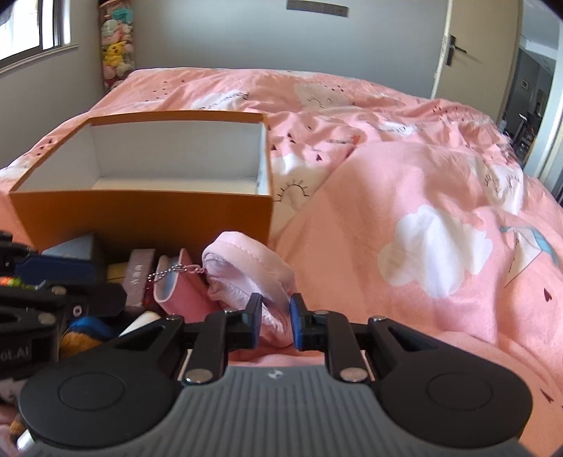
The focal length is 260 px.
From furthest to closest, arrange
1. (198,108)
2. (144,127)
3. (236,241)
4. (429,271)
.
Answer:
(198,108) > (144,127) > (429,271) > (236,241)

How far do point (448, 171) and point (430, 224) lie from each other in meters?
0.184

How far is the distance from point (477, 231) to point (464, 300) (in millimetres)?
110

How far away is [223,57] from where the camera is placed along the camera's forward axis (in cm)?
155.6

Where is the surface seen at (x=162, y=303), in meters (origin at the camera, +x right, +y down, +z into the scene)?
(-0.079, 0.046, 0.166)

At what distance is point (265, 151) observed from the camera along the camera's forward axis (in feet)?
0.964

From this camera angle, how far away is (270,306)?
0.141 metres

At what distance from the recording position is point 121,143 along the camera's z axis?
0.352 metres

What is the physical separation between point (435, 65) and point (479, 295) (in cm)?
206.1

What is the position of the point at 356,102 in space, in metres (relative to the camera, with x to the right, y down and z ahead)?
(0.274, -0.467, 0.800)

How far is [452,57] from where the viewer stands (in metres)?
1.251

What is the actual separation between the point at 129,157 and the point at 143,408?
43.0 cm

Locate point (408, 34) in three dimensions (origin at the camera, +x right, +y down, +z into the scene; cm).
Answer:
(93.9, -144.8, 128.7)

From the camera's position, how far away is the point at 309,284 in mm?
264

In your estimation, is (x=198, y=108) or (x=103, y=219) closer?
(x=103, y=219)

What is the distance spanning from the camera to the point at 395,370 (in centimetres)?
5.7

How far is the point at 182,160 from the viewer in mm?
391

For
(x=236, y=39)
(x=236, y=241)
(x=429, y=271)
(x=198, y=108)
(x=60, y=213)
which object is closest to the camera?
(x=236, y=241)

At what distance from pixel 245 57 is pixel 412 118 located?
1.346m

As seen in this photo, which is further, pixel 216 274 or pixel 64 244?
pixel 64 244

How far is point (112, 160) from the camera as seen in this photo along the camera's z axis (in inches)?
14.58

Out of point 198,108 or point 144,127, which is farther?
point 198,108
